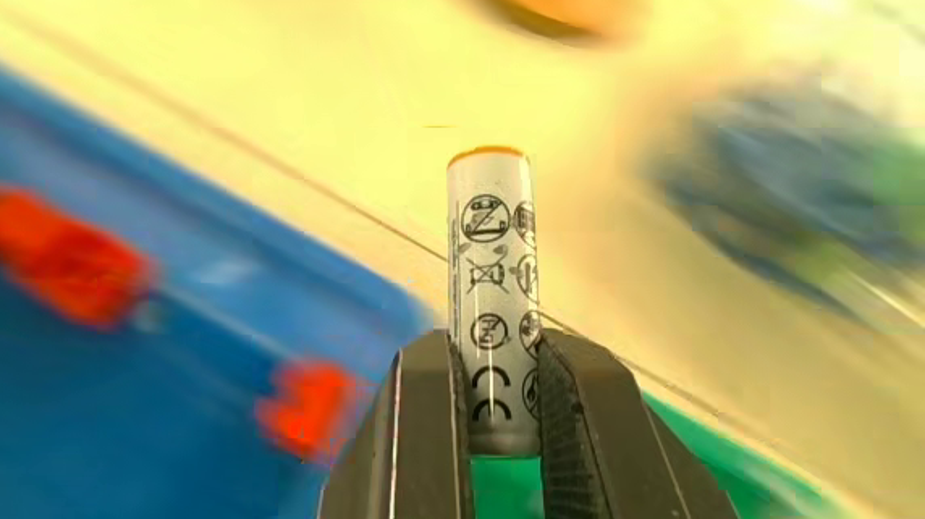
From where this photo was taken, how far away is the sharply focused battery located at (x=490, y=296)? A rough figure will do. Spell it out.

ten centimetres

